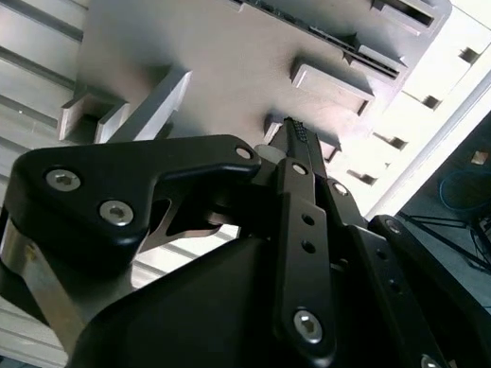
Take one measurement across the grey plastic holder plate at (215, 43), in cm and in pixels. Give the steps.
Real size ≈ 23.7 cm
Opposite edges: (82, 43), (429, 43)
Apparent size = 429 - 82 = 347 px
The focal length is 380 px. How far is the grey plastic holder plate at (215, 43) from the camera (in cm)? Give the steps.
Distance from the camera = focal length * real size / apparent size = 380 * 23.7 / 347 = 26.0 cm
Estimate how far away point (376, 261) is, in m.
0.091
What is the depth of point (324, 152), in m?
0.284
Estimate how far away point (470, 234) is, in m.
1.236
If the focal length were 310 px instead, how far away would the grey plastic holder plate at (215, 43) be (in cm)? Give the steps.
Distance from the camera = focal length * real size / apparent size = 310 * 23.7 / 347 = 21.2 cm
